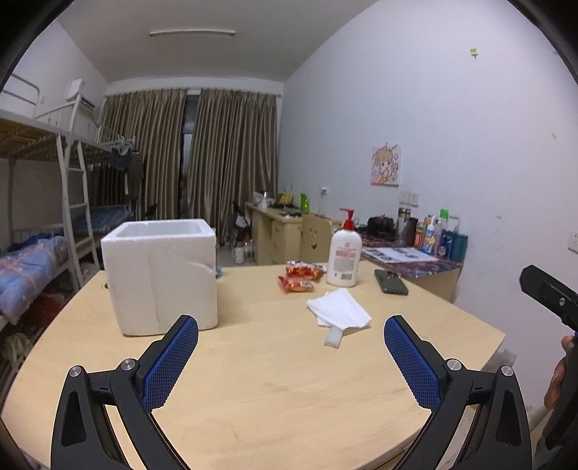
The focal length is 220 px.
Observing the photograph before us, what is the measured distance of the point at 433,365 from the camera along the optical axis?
0.204ft

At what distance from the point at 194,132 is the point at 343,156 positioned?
253.6 centimetres

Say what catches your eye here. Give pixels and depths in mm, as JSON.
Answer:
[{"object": "table", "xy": [270, 380], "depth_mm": 249}, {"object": "foam box", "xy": [163, 274], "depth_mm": 278}]

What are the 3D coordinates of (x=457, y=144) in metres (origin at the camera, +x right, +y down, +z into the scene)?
(0.922, -0.591, 0.861)

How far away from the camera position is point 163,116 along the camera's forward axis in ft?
8.901

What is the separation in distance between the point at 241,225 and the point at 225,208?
26.22 inches

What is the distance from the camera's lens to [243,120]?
10.590 feet

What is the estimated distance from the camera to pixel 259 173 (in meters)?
3.585

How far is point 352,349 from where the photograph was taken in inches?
12.56

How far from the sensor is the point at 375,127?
1.466m

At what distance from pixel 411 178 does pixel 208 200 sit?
9.839 feet

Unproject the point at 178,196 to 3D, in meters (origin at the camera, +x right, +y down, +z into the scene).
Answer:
(-1.874, -0.906, 3.295)

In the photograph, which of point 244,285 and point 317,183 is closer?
point 244,285

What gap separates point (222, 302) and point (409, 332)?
0.402 metres

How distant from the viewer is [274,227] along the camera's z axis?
2.080 meters

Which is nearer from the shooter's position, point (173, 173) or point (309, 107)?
point (309, 107)

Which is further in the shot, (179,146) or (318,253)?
(179,146)

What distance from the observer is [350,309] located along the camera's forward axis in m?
0.404
